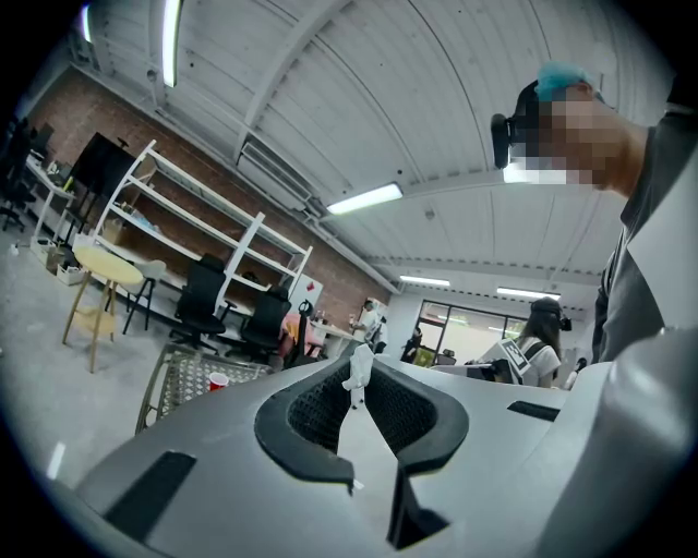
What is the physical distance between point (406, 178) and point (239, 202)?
8.852ft

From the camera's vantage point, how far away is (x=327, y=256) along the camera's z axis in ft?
12.554

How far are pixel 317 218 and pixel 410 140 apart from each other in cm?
219.2

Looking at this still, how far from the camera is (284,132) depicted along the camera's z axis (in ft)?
5.363

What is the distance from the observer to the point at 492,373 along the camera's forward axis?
160 mm

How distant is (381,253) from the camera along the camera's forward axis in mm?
4071

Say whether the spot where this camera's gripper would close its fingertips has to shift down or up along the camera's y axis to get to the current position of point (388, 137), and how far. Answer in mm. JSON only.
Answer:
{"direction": "up", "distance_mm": 1488}

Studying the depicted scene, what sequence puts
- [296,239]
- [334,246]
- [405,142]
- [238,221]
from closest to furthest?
1. [405,142]
2. [238,221]
3. [296,239]
4. [334,246]

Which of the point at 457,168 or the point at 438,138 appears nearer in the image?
the point at 438,138

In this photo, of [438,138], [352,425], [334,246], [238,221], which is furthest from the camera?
[334,246]

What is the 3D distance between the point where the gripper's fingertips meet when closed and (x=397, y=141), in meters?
1.971

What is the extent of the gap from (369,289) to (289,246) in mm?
2873

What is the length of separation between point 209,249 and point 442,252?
4068 mm

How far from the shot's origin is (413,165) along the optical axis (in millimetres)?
1555

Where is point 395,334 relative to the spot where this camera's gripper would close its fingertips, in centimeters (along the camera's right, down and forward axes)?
(130.8, 177.6, 506.3)

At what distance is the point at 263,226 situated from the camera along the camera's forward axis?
222.8 centimetres

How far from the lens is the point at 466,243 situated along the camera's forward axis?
2.397 m

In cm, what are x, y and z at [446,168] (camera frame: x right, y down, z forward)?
(96.7, -116.4, 143.2)

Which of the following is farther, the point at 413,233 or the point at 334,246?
the point at 334,246

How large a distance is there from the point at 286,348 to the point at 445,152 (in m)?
2.988

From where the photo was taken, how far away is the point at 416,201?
2.068 meters

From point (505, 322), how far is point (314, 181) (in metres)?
5.472

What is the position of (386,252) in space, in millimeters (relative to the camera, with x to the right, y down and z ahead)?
(755, -619, 3886)

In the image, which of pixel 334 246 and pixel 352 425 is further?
pixel 334 246

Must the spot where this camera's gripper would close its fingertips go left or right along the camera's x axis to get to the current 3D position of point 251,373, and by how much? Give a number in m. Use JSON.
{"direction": "left", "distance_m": 0.588}

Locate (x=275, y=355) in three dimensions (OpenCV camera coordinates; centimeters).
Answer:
(-130.3, 127.6, 241.8)

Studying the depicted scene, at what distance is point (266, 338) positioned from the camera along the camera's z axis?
198.0cm
